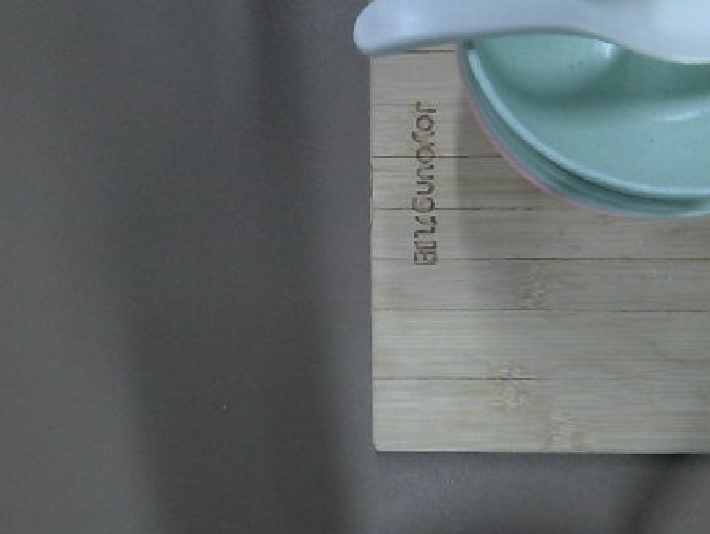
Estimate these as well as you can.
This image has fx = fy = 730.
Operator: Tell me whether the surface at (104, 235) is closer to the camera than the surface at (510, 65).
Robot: No
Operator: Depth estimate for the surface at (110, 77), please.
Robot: Its depth is about 34.1cm.
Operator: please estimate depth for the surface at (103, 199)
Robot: It's about 34.6cm away.
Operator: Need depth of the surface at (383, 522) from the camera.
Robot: It's roughly 34.4cm from the lens.
